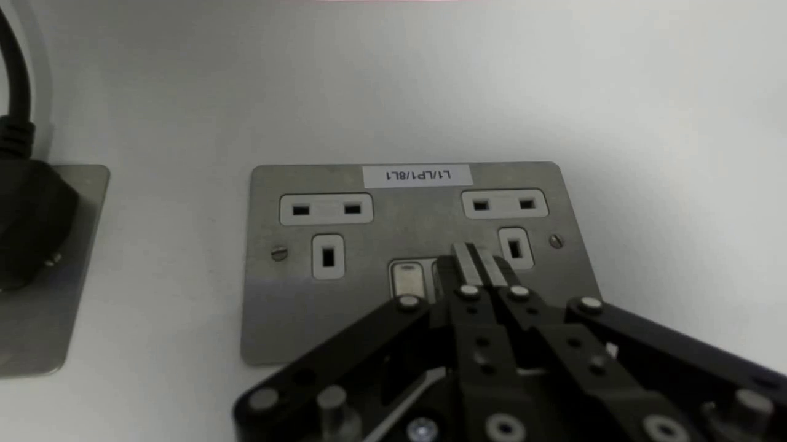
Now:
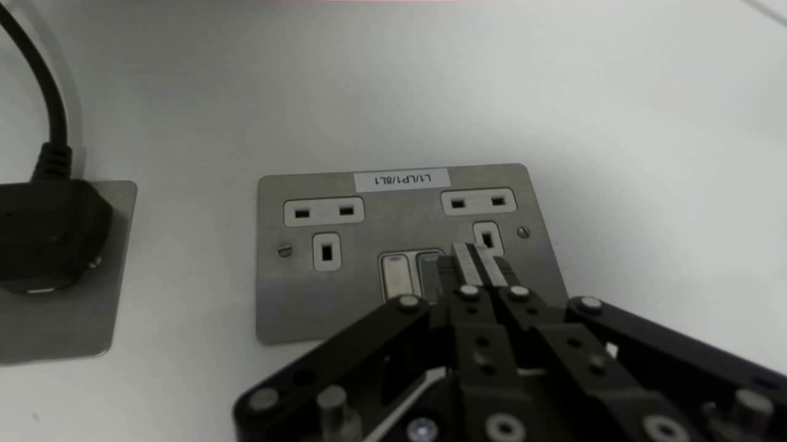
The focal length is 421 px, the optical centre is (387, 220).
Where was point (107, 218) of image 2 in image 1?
[72, 208]
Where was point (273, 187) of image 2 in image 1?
[269, 179]
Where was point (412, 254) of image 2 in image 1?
[427, 262]
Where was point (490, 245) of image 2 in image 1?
[518, 255]
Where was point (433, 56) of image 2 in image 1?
[454, 40]
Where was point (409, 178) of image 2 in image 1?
[426, 174]
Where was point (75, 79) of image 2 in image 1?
[47, 49]
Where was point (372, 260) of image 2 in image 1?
[381, 268]
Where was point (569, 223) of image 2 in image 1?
[608, 232]
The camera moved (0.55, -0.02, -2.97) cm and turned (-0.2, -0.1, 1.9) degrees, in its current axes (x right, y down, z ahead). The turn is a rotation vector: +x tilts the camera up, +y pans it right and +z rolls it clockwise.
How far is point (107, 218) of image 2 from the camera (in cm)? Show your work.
Same point in image 1: (72, 208)
Lens distortion: small
Without the rotation = (72, 208) rotated by (0.2, 0.1, -1.9) degrees = (73, 217)
Shift in x = 73 − 107 = -34 px
Pixels from centre = 73 − 387 = -314 px
Depth = (focal length × move right − pixels from centre × move ahead) ÷ shift = (421 × 0.55 − (-314) × (-2.97)) ÷ (-34) = (231.55 − 932.58) ÷ (-34) = -701.03 ÷ (-34) = 20.6 cm
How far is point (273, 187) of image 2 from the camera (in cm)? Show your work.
Same point in image 1: (269, 179)
Lens distortion: small
Without the rotation = (269, 179) rotated by (0.2, 0.1, -1.9) degrees = (268, 181)
Shift in y = 181 − 187 = -6 px, too small to triangulate
Estimated depth ≈ 21.8 cm
